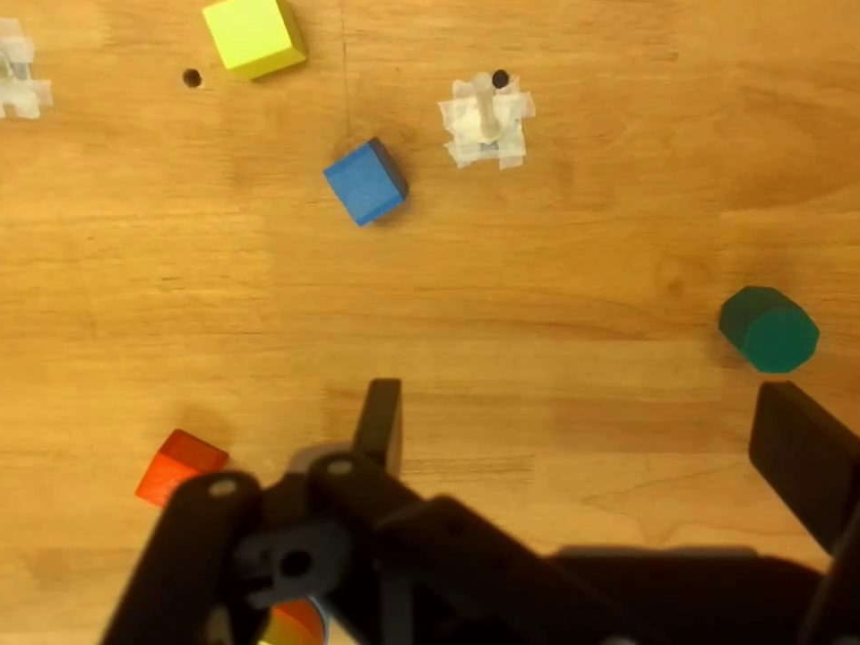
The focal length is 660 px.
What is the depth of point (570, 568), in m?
0.090
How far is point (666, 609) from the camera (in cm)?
8.5
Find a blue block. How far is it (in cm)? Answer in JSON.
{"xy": [366, 182], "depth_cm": 33.1}
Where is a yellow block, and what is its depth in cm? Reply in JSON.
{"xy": [255, 32], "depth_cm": 30.8}
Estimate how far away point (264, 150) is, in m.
0.356
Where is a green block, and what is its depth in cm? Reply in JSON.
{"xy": [769, 328], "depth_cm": 34.2}
